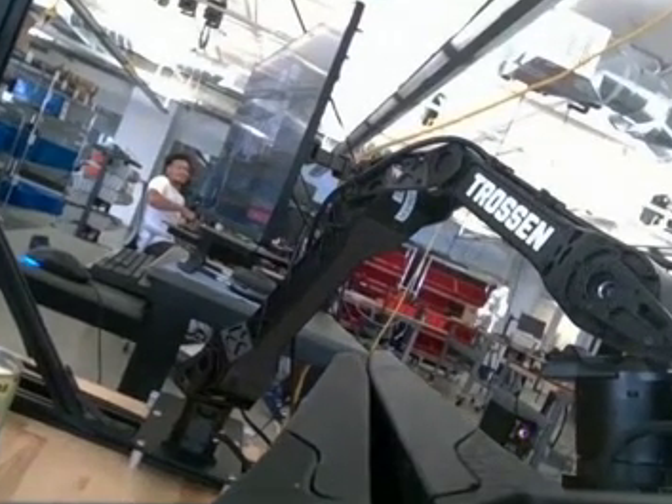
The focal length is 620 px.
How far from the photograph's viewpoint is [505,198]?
1.545 ft

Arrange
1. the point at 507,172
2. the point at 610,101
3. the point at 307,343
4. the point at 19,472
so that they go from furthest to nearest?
the point at 610,101 → the point at 307,343 → the point at 19,472 → the point at 507,172

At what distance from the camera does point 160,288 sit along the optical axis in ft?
3.639

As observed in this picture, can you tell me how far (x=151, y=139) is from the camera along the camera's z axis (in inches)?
195.71

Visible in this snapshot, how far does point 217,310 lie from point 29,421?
480 millimetres

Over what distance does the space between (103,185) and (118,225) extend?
32.3 centimetres

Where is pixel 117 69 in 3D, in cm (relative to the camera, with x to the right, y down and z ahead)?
(-172.6, -143.6, 480.2)

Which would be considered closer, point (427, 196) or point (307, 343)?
point (427, 196)

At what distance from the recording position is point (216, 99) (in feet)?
16.532

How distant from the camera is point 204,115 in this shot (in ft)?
16.502

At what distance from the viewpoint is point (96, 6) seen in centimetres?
471.7

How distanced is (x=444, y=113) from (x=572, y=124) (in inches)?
37.16

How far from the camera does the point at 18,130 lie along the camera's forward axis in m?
4.425

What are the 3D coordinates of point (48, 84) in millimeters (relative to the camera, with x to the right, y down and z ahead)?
(-2140, -1246, 4495)

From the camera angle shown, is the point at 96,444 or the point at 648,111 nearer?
the point at 96,444

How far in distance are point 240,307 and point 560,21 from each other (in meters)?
3.406

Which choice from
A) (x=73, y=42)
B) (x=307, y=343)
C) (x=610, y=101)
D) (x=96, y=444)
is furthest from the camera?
(x=73, y=42)

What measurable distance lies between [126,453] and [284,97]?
790 millimetres

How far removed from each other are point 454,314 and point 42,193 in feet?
10.610

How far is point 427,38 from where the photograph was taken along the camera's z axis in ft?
13.869

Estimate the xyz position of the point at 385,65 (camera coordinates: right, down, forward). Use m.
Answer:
(0.349, -1.349, 4.567)

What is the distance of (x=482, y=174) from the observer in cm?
49.1

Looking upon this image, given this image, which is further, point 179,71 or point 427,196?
point 179,71
